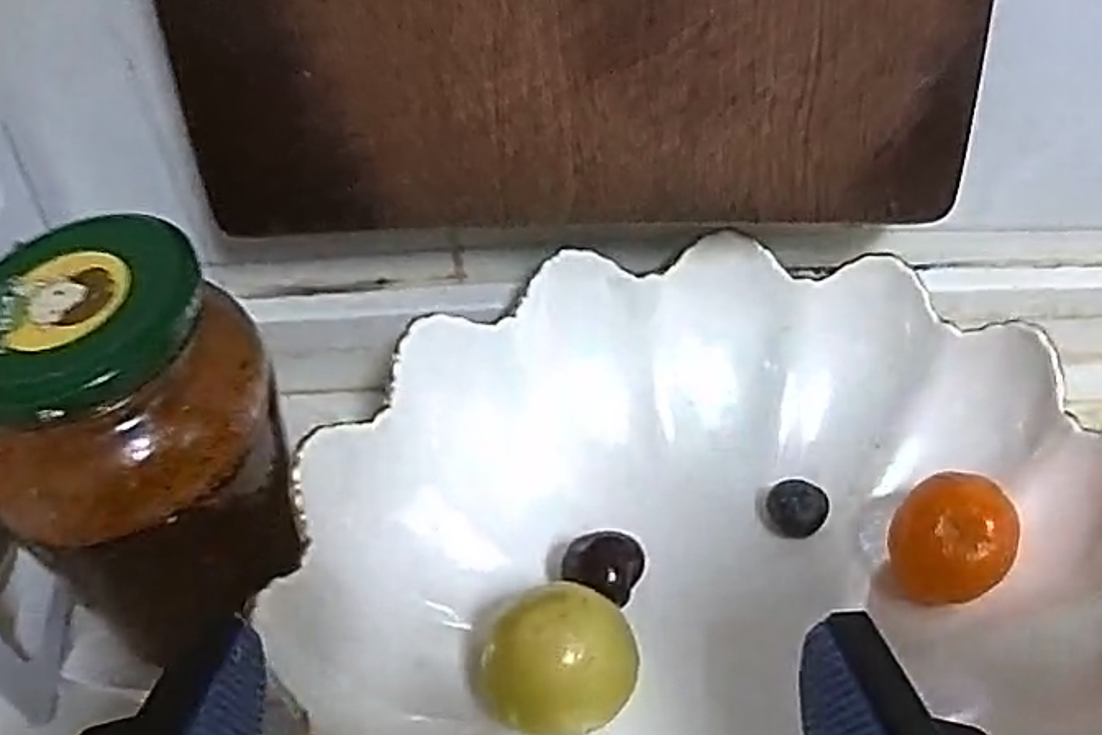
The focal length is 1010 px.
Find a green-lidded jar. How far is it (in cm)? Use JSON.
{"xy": [115, 389], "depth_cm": 24.6}
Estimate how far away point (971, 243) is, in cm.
38.6
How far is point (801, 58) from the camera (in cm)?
29.7
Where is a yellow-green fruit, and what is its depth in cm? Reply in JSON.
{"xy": [558, 661], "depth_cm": 28.1}
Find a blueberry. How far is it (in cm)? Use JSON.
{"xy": [799, 509], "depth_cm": 34.3}
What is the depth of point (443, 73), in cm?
30.7
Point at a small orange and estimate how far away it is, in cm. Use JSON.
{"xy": [950, 540], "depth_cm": 30.2}
